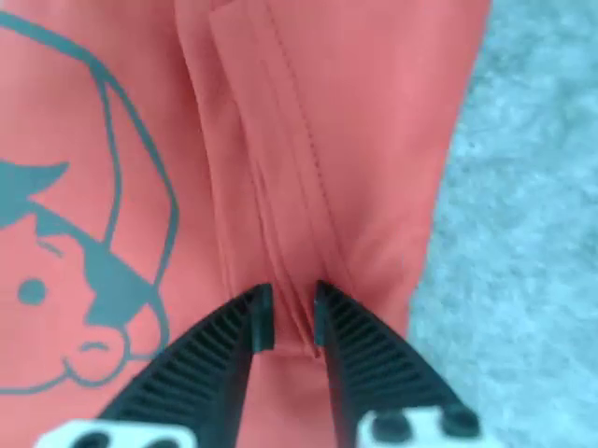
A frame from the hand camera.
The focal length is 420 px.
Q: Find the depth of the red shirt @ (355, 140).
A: 4.7 inches.
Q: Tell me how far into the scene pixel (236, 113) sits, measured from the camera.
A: 4.8 inches.
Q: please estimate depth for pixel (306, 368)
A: 5.4 inches.
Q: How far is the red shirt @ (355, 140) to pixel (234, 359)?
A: 2.7 inches.
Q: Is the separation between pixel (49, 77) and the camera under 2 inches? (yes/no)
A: No.
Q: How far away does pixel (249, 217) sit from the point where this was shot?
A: 5.1 inches.
